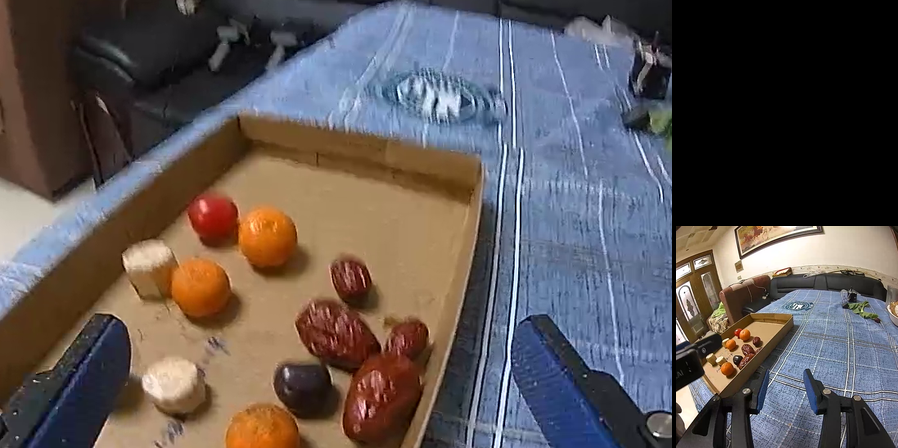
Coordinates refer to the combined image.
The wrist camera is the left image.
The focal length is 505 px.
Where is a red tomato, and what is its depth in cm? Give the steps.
Pixel: (212, 218)
Edges: (189, 224), (238, 214)
Span in the image = sqrt((238 - 189)^2 + (224 - 214)^2) = 50 px
Physical span ≈ 3.2 cm
Depth = focal length * physical span / span in the image = 505 * 3.2 / 50 = 32.3 cm
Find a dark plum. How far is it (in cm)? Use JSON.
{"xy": [302, 385], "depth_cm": 21.3}
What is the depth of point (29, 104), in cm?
134.9
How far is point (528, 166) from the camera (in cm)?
41.6
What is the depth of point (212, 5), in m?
1.661
